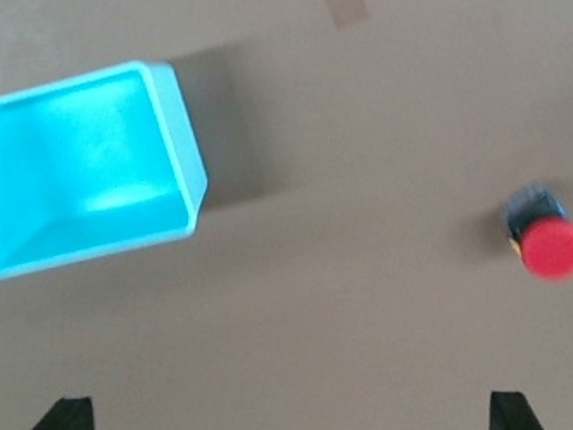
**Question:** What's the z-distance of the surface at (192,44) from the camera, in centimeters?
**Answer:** 45.3 cm.

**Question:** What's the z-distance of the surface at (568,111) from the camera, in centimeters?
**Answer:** 43.8 cm.

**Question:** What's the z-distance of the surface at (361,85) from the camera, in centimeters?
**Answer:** 44.9 cm.

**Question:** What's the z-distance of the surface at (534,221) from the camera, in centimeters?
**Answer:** 40.8 cm.

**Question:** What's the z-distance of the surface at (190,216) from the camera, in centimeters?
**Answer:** 42.1 cm.

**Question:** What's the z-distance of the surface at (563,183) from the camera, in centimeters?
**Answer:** 45.6 cm.

